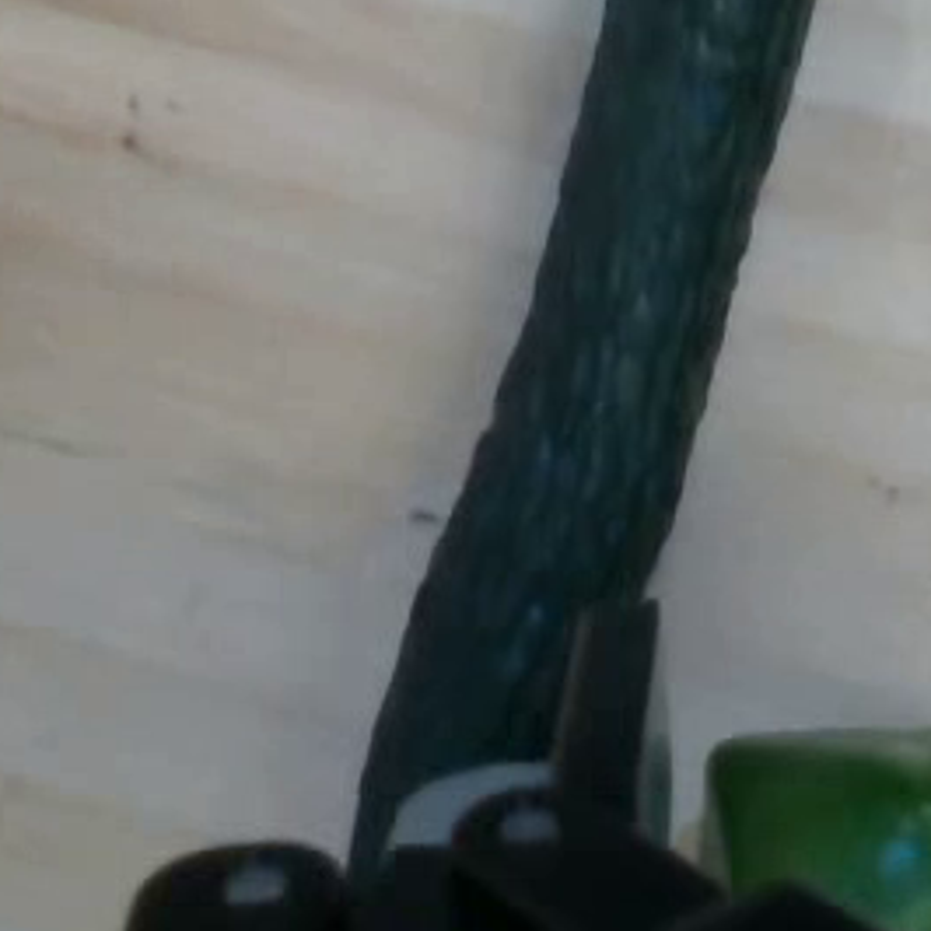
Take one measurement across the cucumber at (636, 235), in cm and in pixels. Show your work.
True span ~ 3.3 cm
Endpoints: (559, 213), (737, 264)
Apparent span = sqrt((737 - 559)**2 + (264 - 213)**2) = 185 px
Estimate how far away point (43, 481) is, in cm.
37.4
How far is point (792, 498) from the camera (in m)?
0.379
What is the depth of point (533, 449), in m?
0.338
